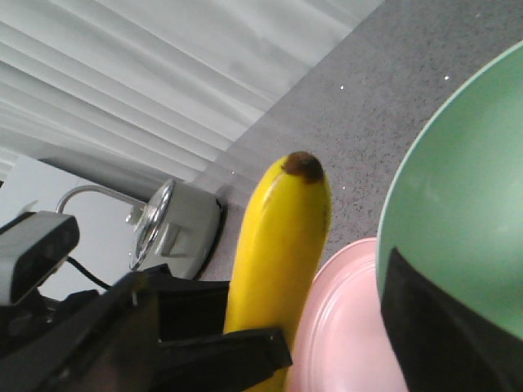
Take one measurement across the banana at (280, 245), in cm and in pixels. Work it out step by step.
Actual span ≈ 3.6 cm
Opposite edges: (240, 235), (320, 255)
Span in pixels = √((320 − 240)² + (255 − 235)²) = 82 px
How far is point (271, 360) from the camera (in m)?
0.189
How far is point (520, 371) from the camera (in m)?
0.065
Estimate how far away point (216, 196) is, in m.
0.997
